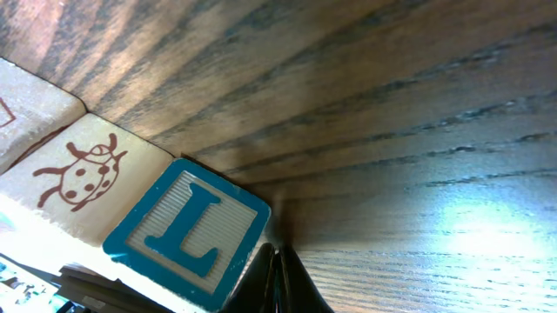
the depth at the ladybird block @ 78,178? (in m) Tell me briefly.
Maybe 0.077 meters.
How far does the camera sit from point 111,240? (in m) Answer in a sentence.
It's about 0.070 meters away.
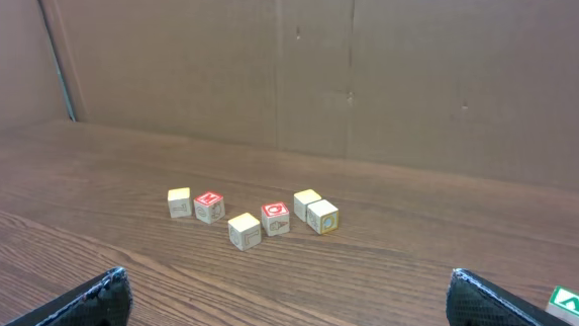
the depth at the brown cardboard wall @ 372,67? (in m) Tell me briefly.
Maybe 0.575 meters.
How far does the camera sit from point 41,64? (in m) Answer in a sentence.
It's about 0.927 meters away.
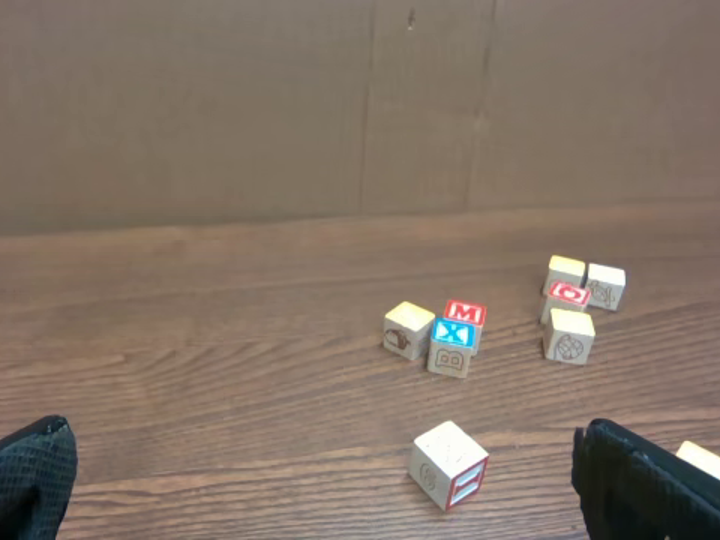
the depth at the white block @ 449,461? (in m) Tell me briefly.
Maybe 0.270 meters.
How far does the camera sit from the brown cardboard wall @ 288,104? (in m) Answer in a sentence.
It's about 0.562 meters away.
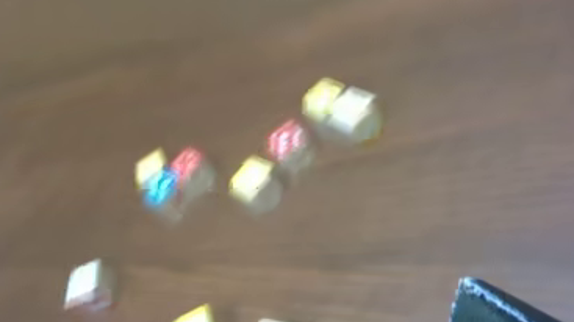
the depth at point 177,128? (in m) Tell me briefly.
Maybe 0.592 meters.
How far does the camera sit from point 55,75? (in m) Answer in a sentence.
It's about 0.850 meters away.
